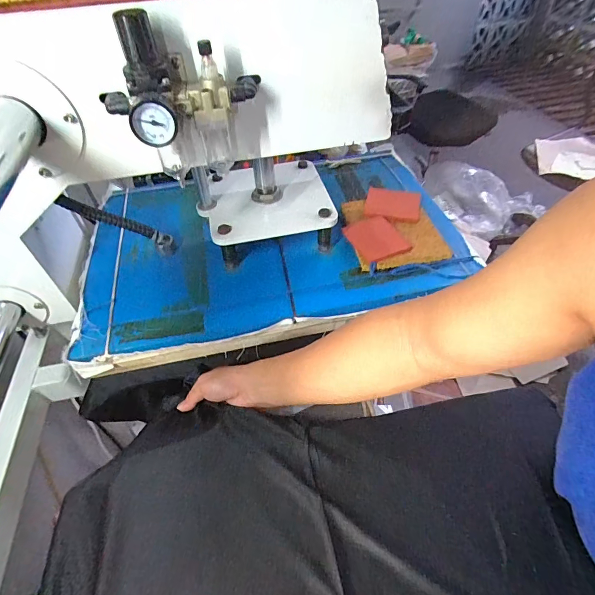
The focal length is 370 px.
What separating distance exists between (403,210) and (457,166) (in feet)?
6.049

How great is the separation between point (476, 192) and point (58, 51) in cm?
218.6

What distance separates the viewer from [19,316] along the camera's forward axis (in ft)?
1.862

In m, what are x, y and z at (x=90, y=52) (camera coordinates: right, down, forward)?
(-0.194, -0.230, 0.345)

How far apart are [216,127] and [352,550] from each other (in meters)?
0.446

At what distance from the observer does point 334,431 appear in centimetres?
44.8

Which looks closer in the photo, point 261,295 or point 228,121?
point 228,121

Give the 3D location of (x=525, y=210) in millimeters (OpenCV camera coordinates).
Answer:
(1438, -548, 2312)

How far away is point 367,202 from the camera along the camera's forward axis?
2.105ft

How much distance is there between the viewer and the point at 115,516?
15.74 inches

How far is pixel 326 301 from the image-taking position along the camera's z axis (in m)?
0.524

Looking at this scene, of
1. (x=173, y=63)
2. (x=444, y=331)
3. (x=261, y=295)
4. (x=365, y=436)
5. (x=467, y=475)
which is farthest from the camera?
(x=261, y=295)

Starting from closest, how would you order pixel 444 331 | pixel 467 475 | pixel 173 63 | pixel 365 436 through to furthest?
pixel 444 331
pixel 173 63
pixel 467 475
pixel 365 436

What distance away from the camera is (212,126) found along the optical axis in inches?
14.82

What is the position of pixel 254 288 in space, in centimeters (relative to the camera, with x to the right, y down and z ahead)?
(-6.4, -1.4, 54.8)

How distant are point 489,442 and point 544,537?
94 mm

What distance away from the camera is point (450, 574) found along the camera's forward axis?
0.347 m

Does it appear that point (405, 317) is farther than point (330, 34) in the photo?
No

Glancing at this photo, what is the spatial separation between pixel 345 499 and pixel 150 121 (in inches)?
16.53

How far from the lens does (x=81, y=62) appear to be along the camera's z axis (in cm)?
35.1

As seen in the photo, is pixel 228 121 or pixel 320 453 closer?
pixel 228 121

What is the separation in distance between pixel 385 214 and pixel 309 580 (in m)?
0.514

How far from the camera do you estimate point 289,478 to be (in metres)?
0.403
